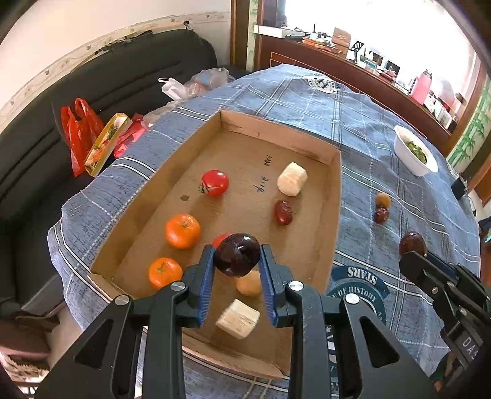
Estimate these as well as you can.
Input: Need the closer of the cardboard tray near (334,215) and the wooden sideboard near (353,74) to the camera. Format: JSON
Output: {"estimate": "cardboard tray"}
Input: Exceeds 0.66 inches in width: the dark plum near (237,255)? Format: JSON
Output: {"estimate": true}
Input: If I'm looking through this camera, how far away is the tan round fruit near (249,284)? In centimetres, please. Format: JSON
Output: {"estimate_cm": 15.8}
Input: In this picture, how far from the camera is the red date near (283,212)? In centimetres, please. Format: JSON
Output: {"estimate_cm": 20.7}
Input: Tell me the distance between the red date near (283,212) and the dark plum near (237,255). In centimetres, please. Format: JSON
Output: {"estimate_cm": 11.6}
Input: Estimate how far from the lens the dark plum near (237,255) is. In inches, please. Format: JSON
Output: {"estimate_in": 4.1}
